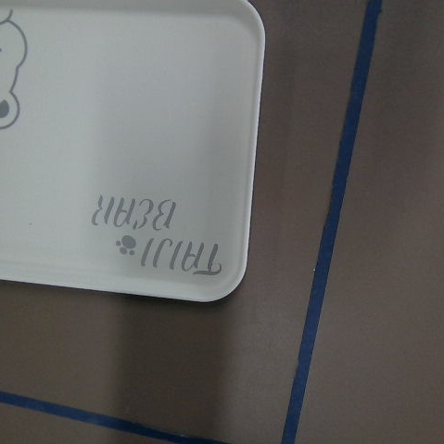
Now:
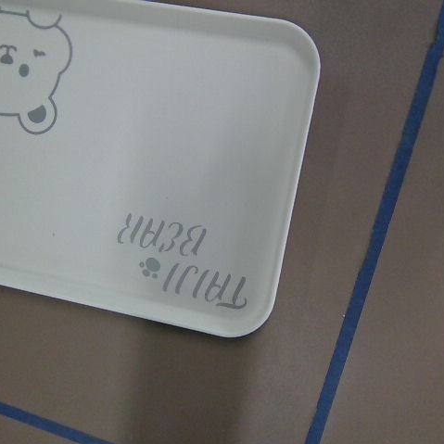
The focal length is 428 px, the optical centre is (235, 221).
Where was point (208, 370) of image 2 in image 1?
[192, 336]
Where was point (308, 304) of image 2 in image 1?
[279, 263]
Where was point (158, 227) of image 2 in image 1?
[130, 205]
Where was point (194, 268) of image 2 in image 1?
[168, 241]
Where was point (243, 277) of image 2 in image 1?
[215, 244]
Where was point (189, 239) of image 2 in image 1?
[160, 214]
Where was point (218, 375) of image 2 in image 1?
[202, 340]
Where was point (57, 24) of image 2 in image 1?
[9, 19]
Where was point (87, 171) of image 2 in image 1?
[55, 159]
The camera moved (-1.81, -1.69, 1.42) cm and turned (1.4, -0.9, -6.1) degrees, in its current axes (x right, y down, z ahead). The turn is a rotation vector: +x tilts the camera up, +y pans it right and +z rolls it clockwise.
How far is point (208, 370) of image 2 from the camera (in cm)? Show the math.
In image 1: (192, 336)
Lens distortion: small
Without the rotation = (192, 336) rotated by (-1.4, 0.9, 6.1) degrees = (186, 342)
Disparity in y = 342 − 370 = -28 px
Pixels from centre = 342 − 221 = 121 px
Depth = (focal length × move down − pixels from centre × move ahead) ÷ disparity = (428 × (-1.69) − 121 × 1.42) ÷ (-28) = (-723.32 − 171.82) ÷ (-28) = -895.14 ÷ (-28) = 32.0 cm
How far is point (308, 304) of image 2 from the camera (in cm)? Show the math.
In image 1: (279, 263)
Lens distortion: small
Without the rotation = (279, 263) rotated by (-1.4, 0.9, 6.1) degrees = (281, 278)
Disparity in x = 281 − 308 = -27 px
Pixels from centre = 281 − 235 = 46 px
Depth = (focal length × move right − pixels from centre × move ahead) ÷ disparity = (428 × (-1.81) − 46 × 1.42) ÷ (-27) = (-774.68 − 65.32) ÷ (-27) = -840 ÷ (-27) = 31.1 cm
